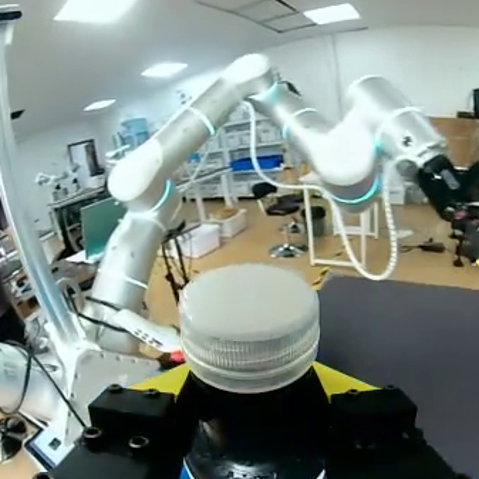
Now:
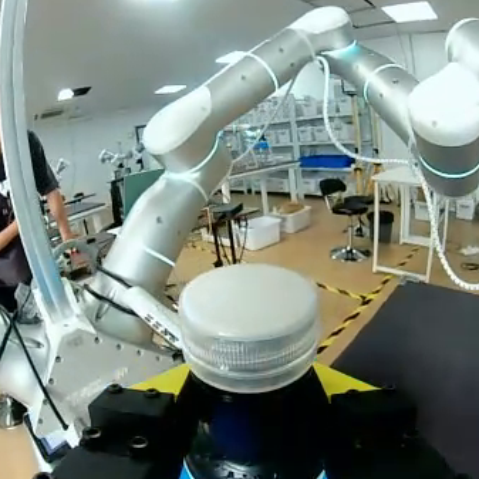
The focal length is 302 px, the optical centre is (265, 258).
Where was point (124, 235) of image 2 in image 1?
[104, 268]
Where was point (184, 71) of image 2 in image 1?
[114, 87]
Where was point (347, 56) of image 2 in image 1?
[269, 98]
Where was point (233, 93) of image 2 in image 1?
[178, 144]
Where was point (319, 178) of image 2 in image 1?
[250, 181]
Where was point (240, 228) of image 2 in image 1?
[184, 239]
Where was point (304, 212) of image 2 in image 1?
[240, 215]
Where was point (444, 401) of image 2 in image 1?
[362, 360]
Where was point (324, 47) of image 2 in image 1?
[250, 92]
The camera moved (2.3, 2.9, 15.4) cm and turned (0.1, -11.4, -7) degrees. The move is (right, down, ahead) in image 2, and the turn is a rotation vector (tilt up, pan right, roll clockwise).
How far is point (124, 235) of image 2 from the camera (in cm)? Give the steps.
Match in image 1: (104, 268)
Lens distortion: too large to triangulate
Estimated depth ≈ 46.9 cm
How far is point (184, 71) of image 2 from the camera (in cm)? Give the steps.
Match in image 1: (114, 87)
Lens distortion: too large to triangulate
Estimated depth ≈ 415.7 cm
